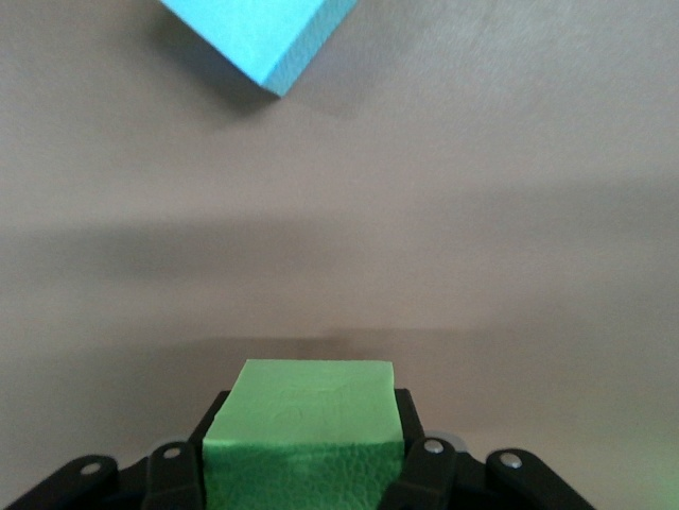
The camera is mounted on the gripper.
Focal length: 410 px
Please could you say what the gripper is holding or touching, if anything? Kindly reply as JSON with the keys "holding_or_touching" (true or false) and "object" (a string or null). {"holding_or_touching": true, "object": "green block"}
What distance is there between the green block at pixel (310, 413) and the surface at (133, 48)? 175 mm
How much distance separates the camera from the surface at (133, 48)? That's 184 mm.
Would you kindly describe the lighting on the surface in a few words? Dim and uneven, with soft shadows
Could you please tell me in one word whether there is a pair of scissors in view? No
